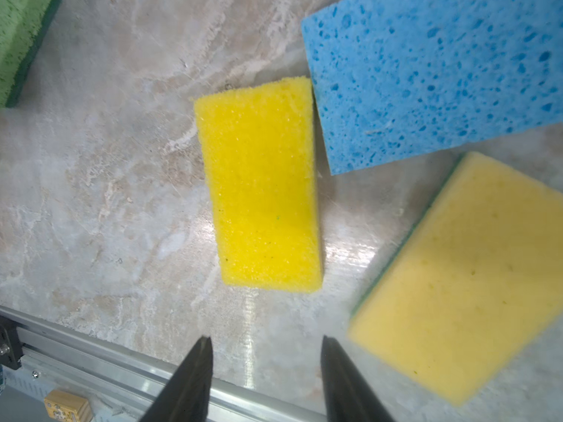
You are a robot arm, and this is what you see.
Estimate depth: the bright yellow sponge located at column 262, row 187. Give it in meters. The camera is 0.148 m from the bright yellow sponge located at column 262, row 187.
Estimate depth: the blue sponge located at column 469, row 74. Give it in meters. The camera is 0.109 m from the blue sponge located at column 469, row 74.
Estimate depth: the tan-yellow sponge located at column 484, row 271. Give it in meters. The camera is 0.120 m from the tan-yellow sponge located at column 484, row 271.
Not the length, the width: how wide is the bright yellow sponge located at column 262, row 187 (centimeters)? 6.6 cm, roughly.
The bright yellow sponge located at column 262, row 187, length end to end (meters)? It comes to about 0.114 m.
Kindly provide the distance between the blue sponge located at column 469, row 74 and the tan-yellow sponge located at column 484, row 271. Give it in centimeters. roughly 8.6 cm
